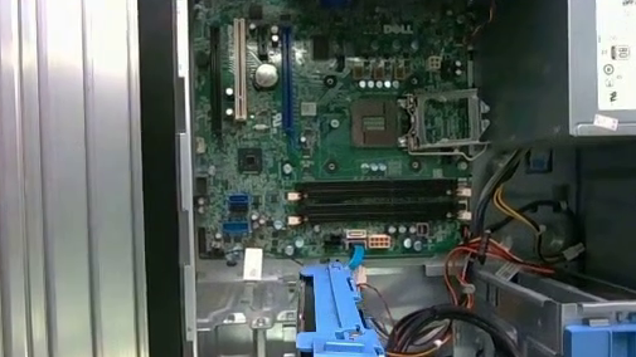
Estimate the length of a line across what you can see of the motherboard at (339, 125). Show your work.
Physical span ≈ 21.8 cm
Opposite edges: (338, 5), (342, 253)
Span in pixels = √((342 - 338)² + (253 - 5)²) = 248 px
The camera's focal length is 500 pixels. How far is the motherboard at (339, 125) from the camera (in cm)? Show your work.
Depth = focal length × physical span / span in pixels = 500 × 21.8 / 248 = 44.0 cm
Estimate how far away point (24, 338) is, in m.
0.447
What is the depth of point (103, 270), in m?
0.452
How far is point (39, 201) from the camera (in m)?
0.445
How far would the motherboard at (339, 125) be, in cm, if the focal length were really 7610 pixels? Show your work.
Depth = focal length × physical span / span in pixels = 7610 × 21.8 / 248 = 668.9 cm
